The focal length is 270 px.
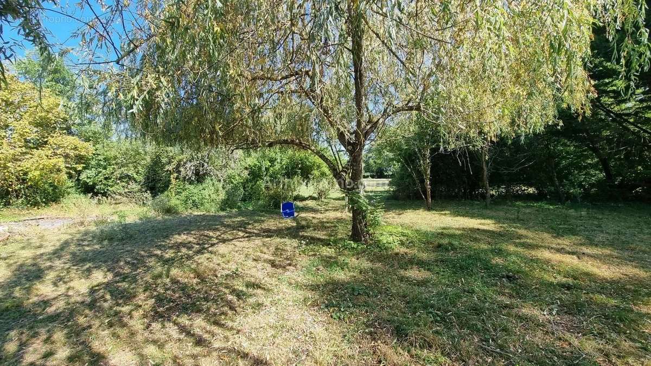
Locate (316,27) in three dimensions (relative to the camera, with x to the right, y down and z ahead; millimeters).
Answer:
(-54, -937, 1629)

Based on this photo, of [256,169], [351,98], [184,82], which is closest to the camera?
[184,82]

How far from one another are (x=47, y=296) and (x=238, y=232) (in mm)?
2861

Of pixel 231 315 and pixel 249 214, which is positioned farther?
pixel 249 214

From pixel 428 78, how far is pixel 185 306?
3380 mm

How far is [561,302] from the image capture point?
2490 mm

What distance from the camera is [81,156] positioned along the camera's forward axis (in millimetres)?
9148

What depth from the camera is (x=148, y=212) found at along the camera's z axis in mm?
7812

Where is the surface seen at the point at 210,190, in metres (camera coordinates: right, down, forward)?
(-3.86, 0.24, 9.06)

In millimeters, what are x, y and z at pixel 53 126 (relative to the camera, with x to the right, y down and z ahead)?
(-8774, -1841, 8742)

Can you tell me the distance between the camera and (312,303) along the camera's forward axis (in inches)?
103

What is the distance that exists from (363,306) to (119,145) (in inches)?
420

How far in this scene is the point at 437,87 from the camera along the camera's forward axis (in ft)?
9.00

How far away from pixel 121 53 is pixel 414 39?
8.28 ft

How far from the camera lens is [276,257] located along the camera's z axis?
3.97m

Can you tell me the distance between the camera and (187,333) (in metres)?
2.24

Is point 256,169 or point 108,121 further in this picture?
point 256,169

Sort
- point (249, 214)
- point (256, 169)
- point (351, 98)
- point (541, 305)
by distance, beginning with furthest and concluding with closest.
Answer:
point (256, 169) > point (249, 214) > point (351, 98) > point (541, 305)

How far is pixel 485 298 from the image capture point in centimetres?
259

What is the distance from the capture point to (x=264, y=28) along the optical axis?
8.25ft

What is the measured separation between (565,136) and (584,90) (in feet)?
18.7

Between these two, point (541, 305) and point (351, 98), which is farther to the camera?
point (351, 98)

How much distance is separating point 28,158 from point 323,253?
923 centimetres
